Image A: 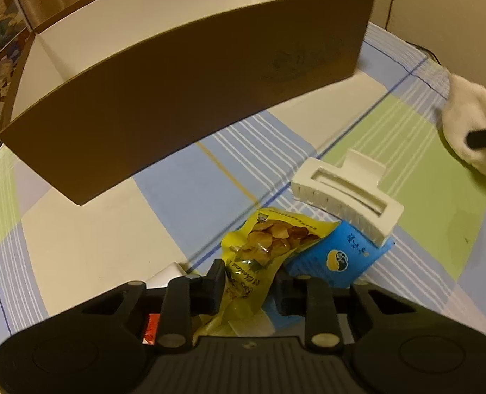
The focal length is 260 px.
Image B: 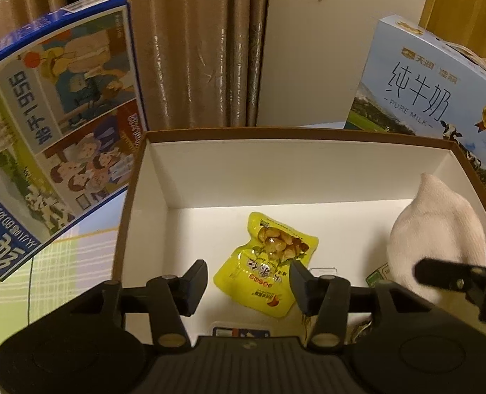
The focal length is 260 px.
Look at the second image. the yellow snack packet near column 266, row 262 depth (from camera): 252 mm
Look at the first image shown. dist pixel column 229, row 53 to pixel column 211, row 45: 19 mm
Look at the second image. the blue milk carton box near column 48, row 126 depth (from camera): 184 mm
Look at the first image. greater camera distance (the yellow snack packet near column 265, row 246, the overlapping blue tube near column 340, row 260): The overlapping blue tube
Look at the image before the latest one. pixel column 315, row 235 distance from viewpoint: 159 mm
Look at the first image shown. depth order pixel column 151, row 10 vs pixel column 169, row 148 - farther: Pixel column 151, row 10
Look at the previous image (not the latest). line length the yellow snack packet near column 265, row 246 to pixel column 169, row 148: 137 mm
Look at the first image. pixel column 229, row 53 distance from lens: 176 mm
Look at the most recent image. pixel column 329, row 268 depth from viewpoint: 267 mm
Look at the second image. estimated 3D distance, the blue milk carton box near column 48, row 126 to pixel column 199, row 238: 196 mm
